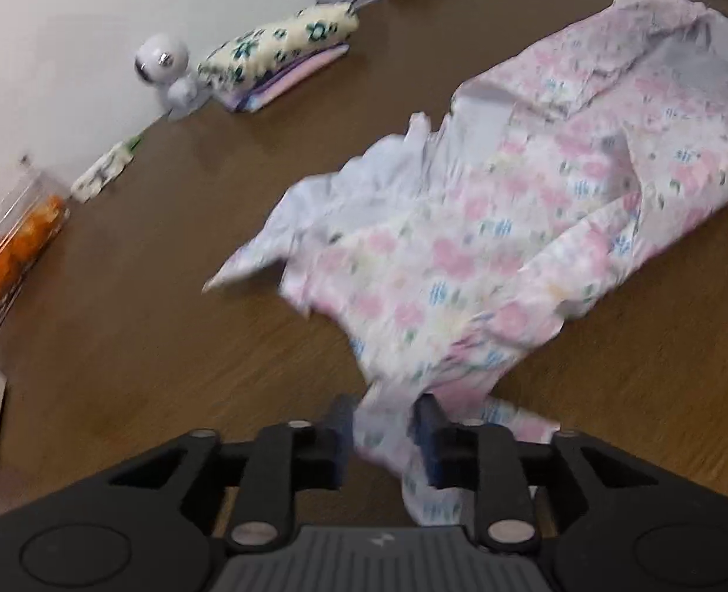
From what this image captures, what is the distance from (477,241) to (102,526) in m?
0.197

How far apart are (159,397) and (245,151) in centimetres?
24.0

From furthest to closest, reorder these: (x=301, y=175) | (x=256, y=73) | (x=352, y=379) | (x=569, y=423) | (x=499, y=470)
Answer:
1. (x=256, y=73)
2. (x=301, y=175)
3. (x=352, y=379)
4. (x=569, y=423)
5. (x=499, y=470)

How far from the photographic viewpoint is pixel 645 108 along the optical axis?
0.227m

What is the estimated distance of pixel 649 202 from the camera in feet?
0.554

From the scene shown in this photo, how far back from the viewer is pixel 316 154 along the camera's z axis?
0.329 m

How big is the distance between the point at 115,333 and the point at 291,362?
0.163 m

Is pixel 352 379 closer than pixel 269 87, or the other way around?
pixel 352 379

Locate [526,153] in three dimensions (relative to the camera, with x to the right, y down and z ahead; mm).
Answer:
(94, -83, 235)

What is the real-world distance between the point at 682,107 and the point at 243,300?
0.311 meters

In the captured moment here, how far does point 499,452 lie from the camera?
0.091 meters

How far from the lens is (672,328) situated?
154 millimetres

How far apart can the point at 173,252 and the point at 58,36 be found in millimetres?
441

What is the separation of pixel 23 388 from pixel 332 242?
0.314 metres

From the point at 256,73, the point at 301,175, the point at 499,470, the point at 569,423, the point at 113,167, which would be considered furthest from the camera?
the point at 113,167

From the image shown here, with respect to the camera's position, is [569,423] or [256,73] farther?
[256,73]

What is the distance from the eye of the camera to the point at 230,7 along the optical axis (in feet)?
1.763

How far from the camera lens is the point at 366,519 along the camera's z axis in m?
0.155

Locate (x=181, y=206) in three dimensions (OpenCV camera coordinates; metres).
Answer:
(-0.162, -0.079, 0.361)

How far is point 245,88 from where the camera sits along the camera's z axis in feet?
1.384

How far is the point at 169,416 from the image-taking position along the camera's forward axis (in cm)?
22.0

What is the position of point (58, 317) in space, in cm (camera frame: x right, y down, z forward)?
(-28.6, 1.9, 33.9)

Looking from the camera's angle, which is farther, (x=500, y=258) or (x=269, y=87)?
(x=269, y=87)
